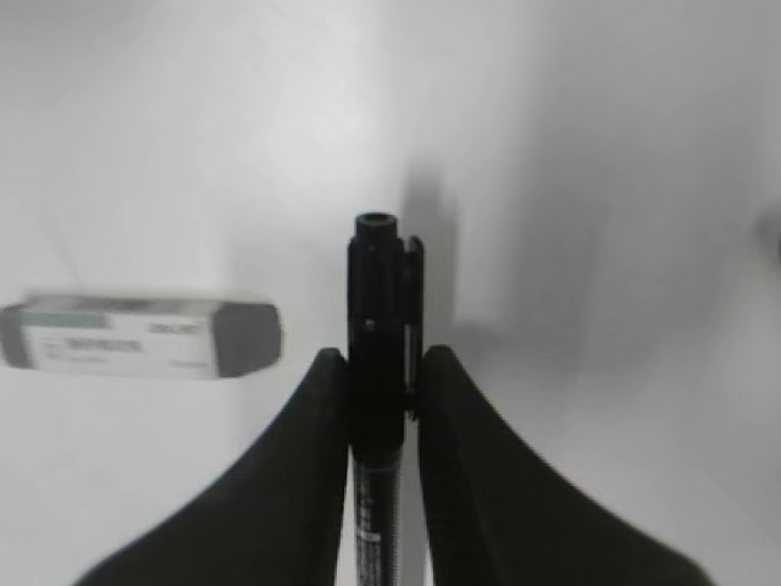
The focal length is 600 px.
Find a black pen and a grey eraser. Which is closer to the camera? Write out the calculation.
Black pen: pixel (376, 275), depth ≈ 10.1 cm
Grey eraser: pixel (140, 336), depth ≈ 13.7 cm
Compare the depths: 10.1 < 13.7
Closer to the camera: black pen
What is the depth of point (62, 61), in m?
0.124
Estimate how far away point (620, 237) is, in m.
0.129
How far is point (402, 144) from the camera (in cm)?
12.5
